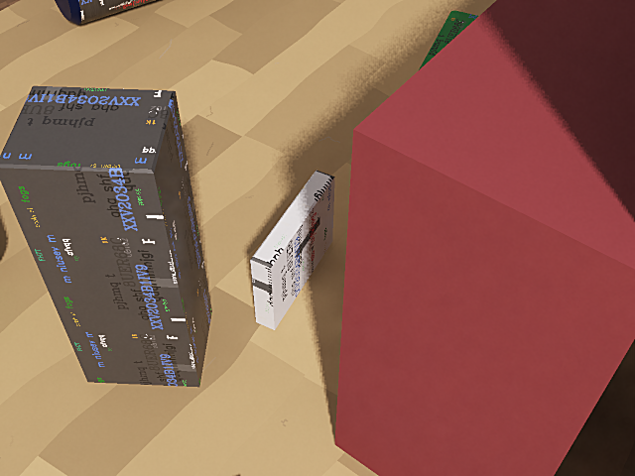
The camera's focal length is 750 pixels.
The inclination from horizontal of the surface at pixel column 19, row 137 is 0 deg.
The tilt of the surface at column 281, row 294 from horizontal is 90 deg.
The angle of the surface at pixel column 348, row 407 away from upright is 0 deg.
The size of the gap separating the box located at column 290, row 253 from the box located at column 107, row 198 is 20 millimetres.
